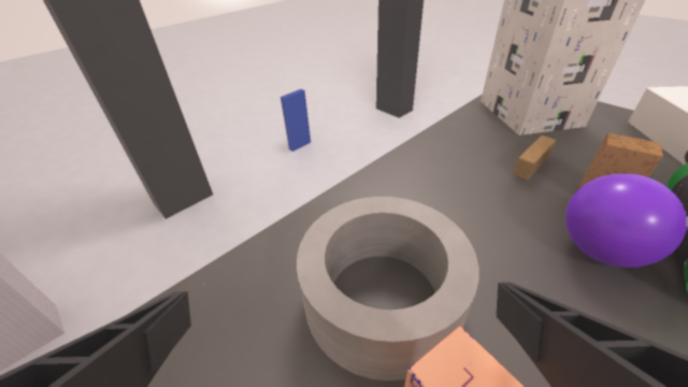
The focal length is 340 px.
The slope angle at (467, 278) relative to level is 0 degrees.
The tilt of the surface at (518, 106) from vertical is 0 degrees.
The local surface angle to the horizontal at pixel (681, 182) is 78 degrees.
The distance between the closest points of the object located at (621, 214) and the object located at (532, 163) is 6.0 cm.
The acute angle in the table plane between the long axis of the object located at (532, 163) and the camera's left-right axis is 45 degrees.
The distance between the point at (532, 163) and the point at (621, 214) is 11.2 cm.
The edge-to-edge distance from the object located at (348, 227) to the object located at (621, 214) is 9.0 cm.
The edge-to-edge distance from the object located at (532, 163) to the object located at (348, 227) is 14.5 cm.
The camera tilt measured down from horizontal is 40 degrees.
